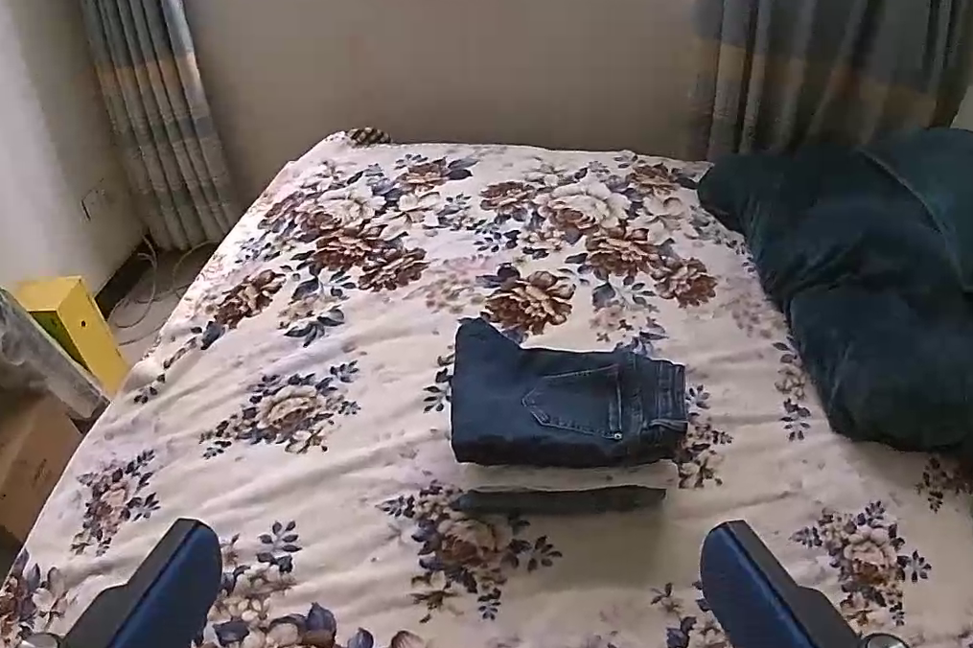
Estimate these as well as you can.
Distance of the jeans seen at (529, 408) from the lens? 71.2 cm.
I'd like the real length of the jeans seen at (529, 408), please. 28.9 cm.
